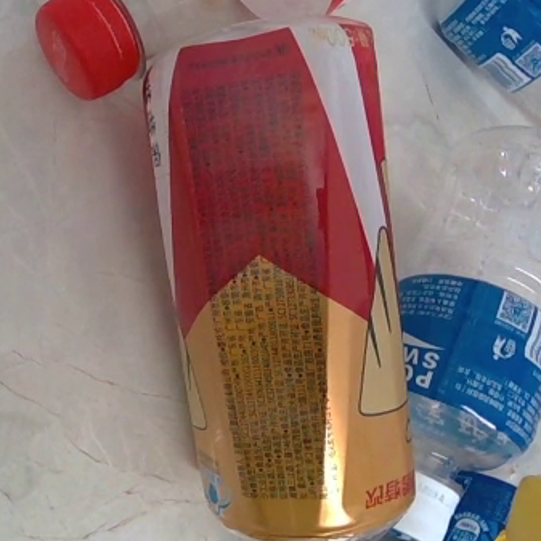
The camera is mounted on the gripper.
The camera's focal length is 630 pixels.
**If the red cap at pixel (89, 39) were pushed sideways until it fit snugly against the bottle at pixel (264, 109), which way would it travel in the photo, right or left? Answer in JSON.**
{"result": "right"}

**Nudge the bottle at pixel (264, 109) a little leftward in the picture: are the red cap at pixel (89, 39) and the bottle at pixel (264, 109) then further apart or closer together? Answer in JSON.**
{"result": "closer together"}

